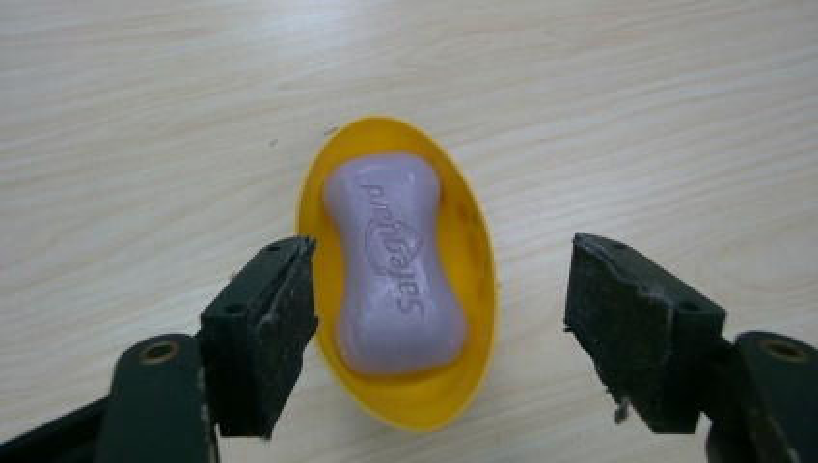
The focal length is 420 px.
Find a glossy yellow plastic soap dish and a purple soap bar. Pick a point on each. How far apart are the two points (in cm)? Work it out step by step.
Glossy yellow plastic soap dish: pixel (415, 400), depth ≈ 16.0 cm
Purple soap bar: pixel (402, 323), depth ≈ 15.7 cm
Gap in the image plane ≈ 3.1 cm
Depth gap = 16.0 - 15.7 = 0.3 cm
Distance = √(gap in the image plane² + depth gap²) = √(3.1² + 0.3²) = 3.1 cm
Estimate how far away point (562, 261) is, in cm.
22.4
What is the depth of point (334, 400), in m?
0.198
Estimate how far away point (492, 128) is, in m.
0.248
